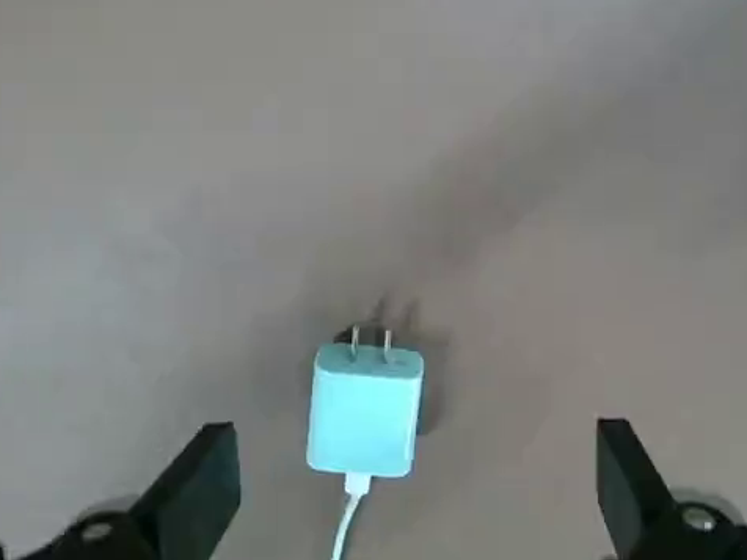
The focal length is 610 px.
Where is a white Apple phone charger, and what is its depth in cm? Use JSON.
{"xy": [364, 410], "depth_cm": 23.2}
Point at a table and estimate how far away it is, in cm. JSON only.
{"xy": [659, 69], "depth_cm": 23.4}
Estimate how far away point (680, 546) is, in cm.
8.9
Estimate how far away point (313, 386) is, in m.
0.234
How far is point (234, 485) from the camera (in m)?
0.139
